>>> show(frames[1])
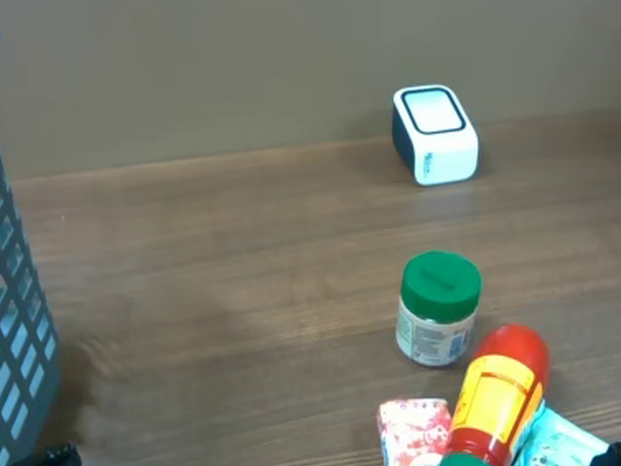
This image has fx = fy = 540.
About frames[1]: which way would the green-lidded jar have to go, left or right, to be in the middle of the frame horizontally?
Left
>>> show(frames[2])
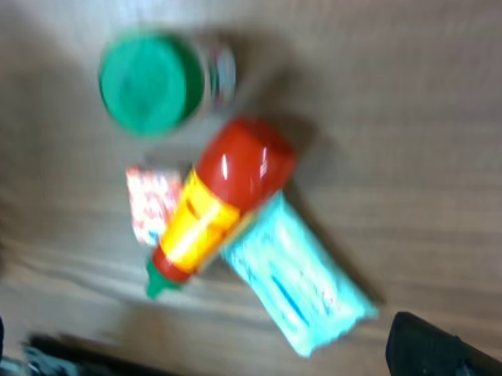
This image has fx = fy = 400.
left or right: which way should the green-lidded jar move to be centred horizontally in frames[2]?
Right
